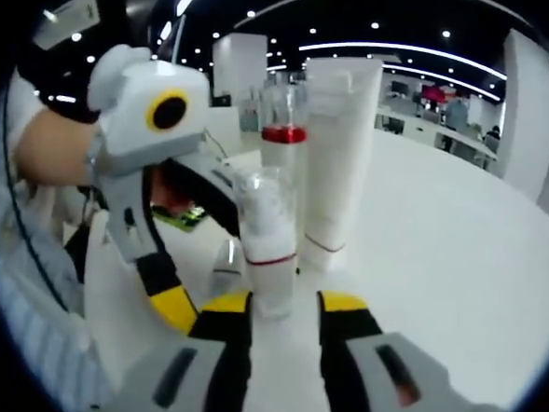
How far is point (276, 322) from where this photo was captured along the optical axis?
5.81 inches

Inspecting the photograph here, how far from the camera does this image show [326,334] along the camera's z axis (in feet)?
0.233

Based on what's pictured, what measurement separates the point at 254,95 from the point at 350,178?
4.491 meters

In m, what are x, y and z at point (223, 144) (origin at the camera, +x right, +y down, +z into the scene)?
(-0.550, -0.647, 1.959)

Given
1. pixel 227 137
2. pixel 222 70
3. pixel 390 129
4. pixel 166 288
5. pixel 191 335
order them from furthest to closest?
pixel 222 70 → pixel 390 129 → pixel 227 137 → pixel 166 288 → pixel 191 335

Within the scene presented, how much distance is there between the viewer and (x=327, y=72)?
10.5cm

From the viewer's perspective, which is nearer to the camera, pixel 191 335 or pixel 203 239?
pixel 191 335

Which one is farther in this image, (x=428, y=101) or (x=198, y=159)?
(x=428, y=101)

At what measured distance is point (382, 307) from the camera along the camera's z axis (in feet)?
0.481

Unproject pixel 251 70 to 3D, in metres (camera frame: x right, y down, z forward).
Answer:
(-0.560, -3.014, 3.566)

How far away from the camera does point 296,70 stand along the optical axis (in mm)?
4467

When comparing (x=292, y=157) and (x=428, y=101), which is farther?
(x=428, y=101)

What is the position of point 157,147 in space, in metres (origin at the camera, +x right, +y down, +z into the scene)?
(-0.073, -0.036, 0.102)

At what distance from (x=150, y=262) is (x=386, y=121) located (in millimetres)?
3494

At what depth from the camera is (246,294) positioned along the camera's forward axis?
10.6cm

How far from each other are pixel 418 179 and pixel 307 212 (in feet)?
1.242

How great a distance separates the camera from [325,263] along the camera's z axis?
0.586ft

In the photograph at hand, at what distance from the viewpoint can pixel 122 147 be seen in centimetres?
8.0

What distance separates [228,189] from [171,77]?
0.088 meters

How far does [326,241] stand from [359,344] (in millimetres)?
111

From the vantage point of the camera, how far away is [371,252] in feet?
0.681

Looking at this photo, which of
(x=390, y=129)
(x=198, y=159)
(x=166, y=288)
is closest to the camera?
(x=166, y=288)
